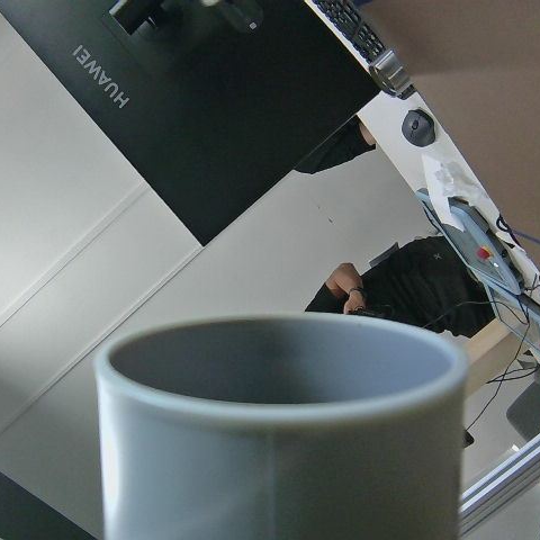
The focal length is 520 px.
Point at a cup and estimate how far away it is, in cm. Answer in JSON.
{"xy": [307, 426], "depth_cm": 9.2}
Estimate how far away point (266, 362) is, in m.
0.158
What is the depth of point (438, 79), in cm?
61.1
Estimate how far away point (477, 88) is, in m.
0.554
